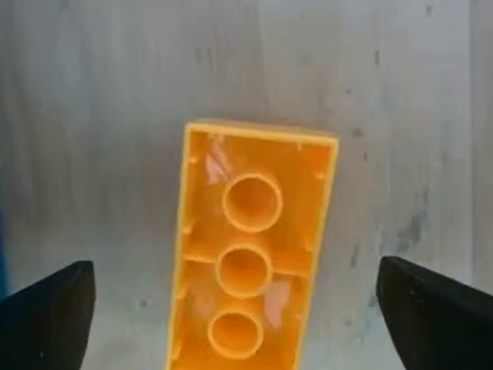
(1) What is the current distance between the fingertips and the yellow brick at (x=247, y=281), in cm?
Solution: 0.9 centimetres
